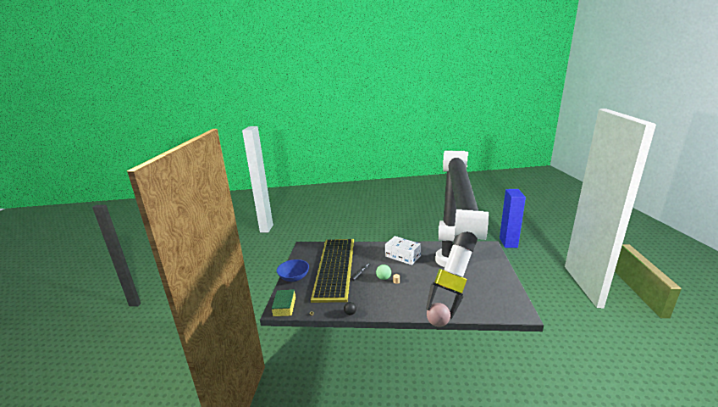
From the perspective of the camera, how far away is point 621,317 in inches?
90.83

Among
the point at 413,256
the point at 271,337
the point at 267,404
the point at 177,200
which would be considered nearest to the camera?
the point at 177,200

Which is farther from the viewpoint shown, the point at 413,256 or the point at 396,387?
the point at 396,387

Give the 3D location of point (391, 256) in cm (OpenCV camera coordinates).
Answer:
(13.7, 22.3, 153.5)

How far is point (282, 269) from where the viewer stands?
4.777 feet

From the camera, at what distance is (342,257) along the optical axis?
5.025ft

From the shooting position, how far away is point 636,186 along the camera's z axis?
2.047 metres

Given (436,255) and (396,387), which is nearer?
(436,255)

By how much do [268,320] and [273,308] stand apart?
48mm

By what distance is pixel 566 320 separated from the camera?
2301 millimetres

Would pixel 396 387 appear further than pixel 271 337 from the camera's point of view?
No

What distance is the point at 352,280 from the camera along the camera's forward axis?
4.604ft

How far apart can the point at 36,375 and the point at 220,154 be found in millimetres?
1815

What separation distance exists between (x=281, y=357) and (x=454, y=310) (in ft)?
4.811

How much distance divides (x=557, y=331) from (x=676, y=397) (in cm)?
57.8

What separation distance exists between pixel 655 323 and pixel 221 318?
2527 mm

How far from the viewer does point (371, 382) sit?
6.384ft

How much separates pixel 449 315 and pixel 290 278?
2.074 feet

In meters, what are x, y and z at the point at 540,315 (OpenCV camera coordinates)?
(1.173, 0.724, 2.353)

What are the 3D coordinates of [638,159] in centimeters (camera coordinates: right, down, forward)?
(152.5, -23.8, 198.6)

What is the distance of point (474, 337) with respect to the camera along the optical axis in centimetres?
221.1

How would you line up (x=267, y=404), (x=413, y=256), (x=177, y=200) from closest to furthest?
(x=177, y=200), (x=413, y=256), (x=267, y=404)

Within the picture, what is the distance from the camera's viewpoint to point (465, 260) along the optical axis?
3.281ft
